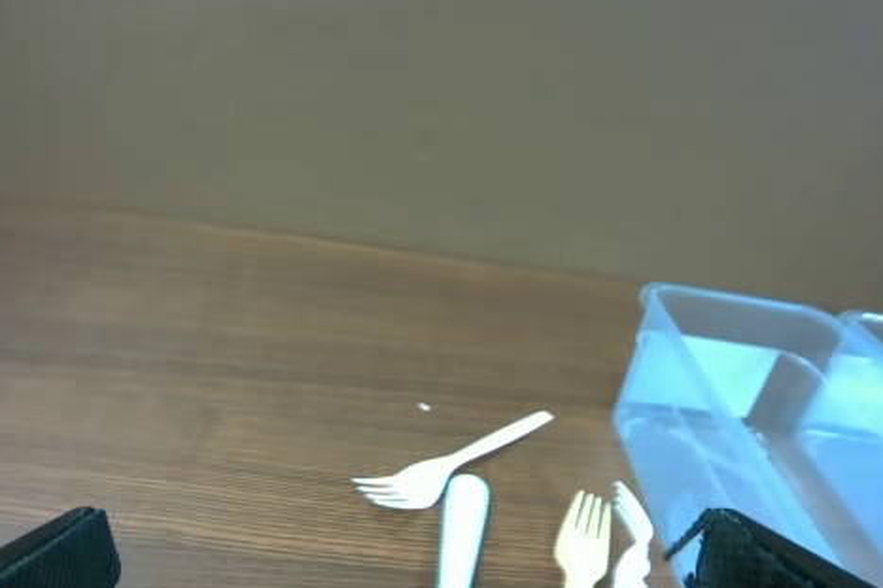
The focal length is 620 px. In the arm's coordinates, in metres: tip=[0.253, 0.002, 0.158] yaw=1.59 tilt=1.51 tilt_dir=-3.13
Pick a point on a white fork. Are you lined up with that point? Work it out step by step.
White fork: pixel (405, 490)
Spot straight below the gripper: below the image
Offset right in the image ≈ 0.028 m
Offset up in the image ≈ 0.178 m
Image right, in the arm's axes = (cos(yaw), sin(yaw)) = (cos(1.59), sin(1.59)) = (-0.019, 1.000)
Image up, in the arm's axes = (-sin(yaw), cos(yaw)) = (-1.000, -0.019)
Move = offset right * image right + offset up * image up = 0.028 * (-0.019, 1.000) + 0.178 * (-1.000, -0.019) = (-0.179, 0.025) m
Target = tip + move = (0.253, 0.002) + (-0.179, 0.025) = (0.074, 0.027) m
Distance to move = sqrt((-0.179)^2 + 0.025^2) = 0.181 m
Lined up (within 0.02 m)? 0.181 >= 0.02, so no
